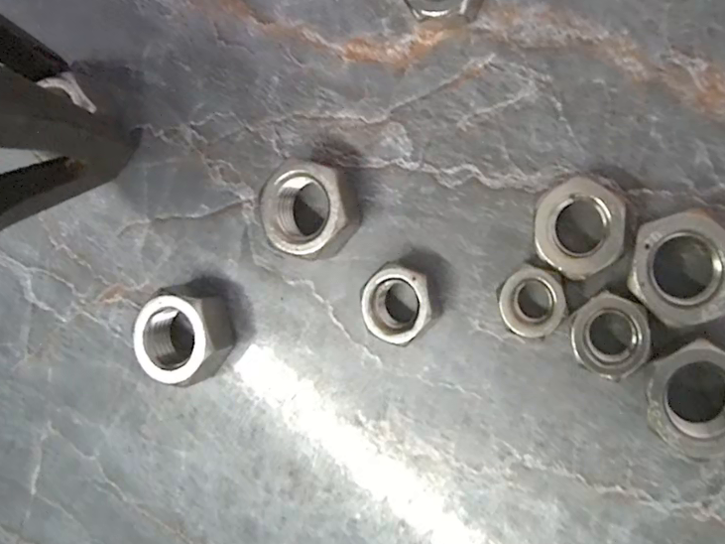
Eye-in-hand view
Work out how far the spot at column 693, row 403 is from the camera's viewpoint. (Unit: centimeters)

Around 15.0 cm

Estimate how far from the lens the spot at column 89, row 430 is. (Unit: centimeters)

Around 21.7 cm

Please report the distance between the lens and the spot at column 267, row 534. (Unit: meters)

Around 0.196 m

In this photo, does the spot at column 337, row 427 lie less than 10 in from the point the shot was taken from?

Yes

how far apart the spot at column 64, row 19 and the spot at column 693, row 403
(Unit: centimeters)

Around 20.4 cm

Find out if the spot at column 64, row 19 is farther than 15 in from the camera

No

